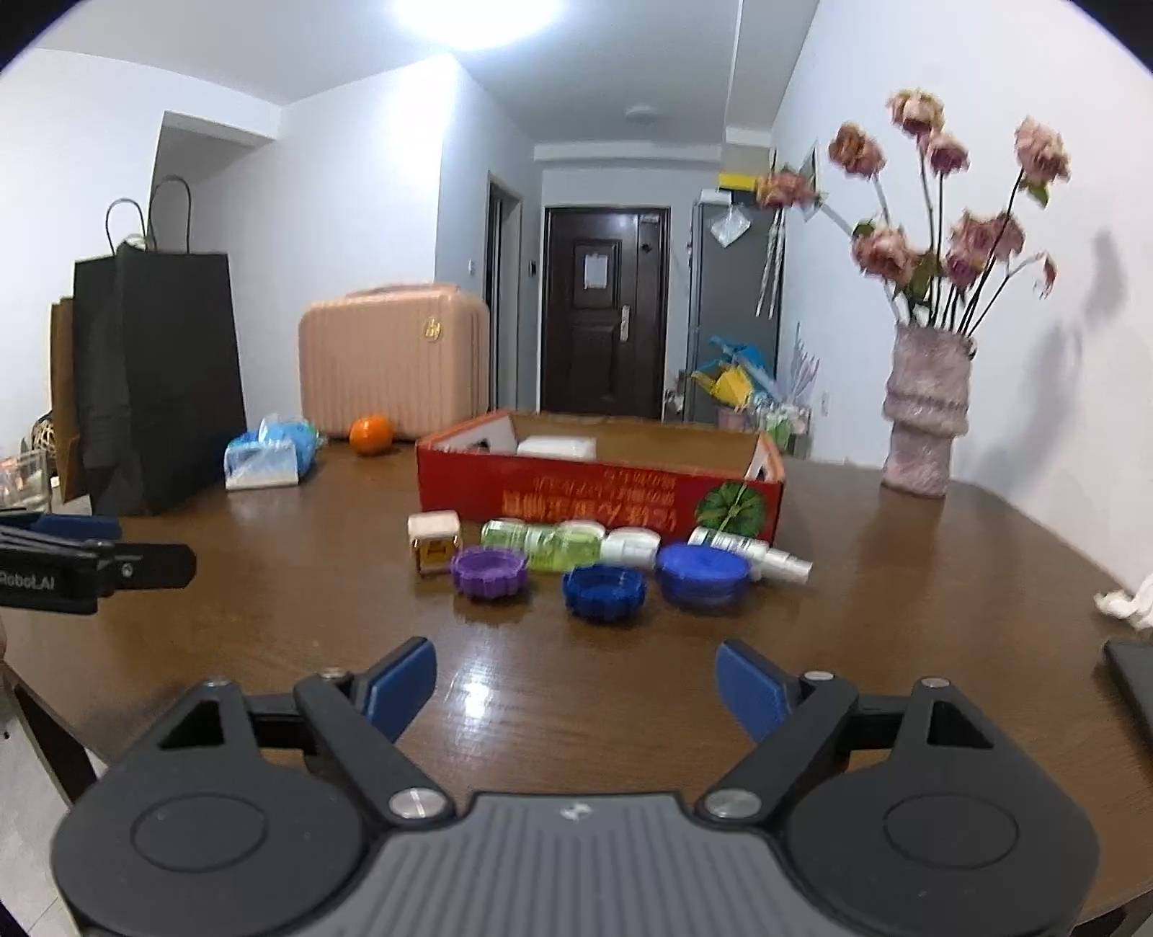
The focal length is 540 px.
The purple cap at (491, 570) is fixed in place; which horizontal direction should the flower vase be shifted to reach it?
Left
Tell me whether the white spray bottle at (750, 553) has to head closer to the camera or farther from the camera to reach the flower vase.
Farther
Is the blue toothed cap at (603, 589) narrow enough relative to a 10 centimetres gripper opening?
Yes
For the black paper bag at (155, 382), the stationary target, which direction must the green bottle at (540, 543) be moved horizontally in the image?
Left
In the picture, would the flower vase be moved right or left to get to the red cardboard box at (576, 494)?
Left
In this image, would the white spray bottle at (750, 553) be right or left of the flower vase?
Left
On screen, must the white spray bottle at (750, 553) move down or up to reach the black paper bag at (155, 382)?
Up
